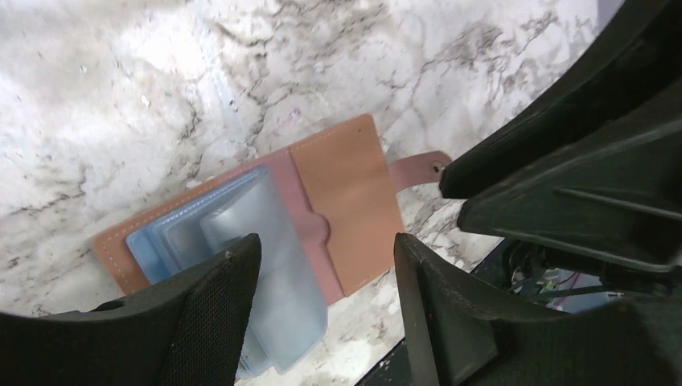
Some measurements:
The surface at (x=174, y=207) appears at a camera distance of 15.7 cm.
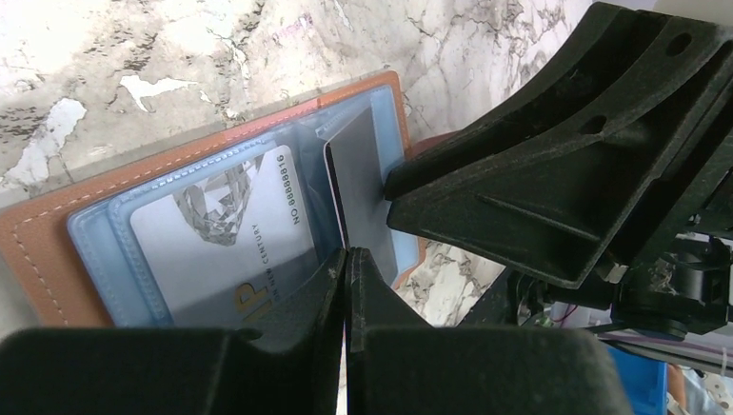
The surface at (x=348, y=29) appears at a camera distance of 17.2 cm.
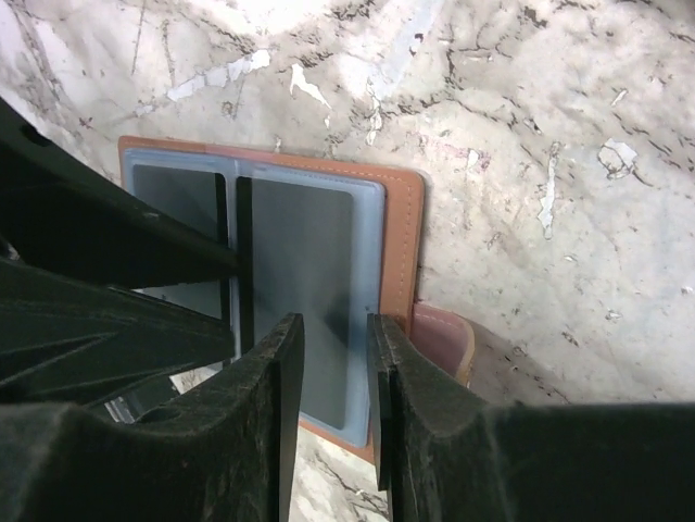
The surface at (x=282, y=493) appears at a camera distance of 10.3 cm.
